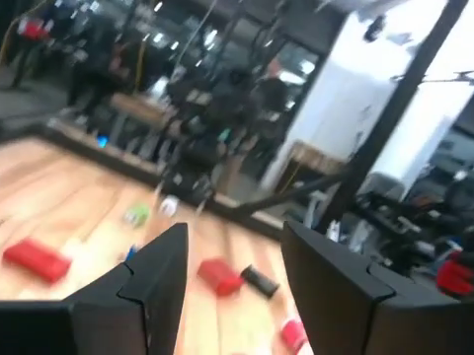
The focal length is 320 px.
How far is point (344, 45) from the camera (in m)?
4.662
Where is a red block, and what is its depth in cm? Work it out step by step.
Location: (27, 254)
Endpoints: (12, 246), (65, 273)
Size in pixels = sqrt((65 - 12)**2 + (273 - 246)**2) = 59 px
Physical size ~ 6.9 cm
Depth = focal length * physical size / size in pixels = 320 * 6.9 / 59 = 37.4 cm
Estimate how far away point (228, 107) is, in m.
0.572
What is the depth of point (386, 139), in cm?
74.4
